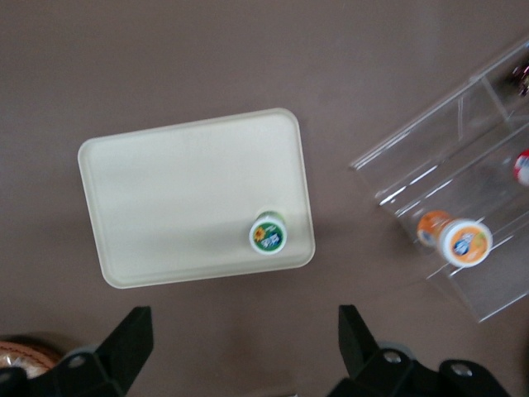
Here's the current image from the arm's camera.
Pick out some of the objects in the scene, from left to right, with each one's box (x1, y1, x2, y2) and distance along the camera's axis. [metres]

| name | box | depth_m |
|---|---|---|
| brown round container | [0, 341, 60, 379] | 0.561 |
| white rectangular tray | [79, 108, 315, 288] | 0.552 |
| white bottle green label | [253, 222, 284, 252] | 0.467 |
| clear acrylic rack | [351, 42, 529, 321] | 0.517 |
| orange bottle white cap | [437, 219, 493, 268] | 0.366 |

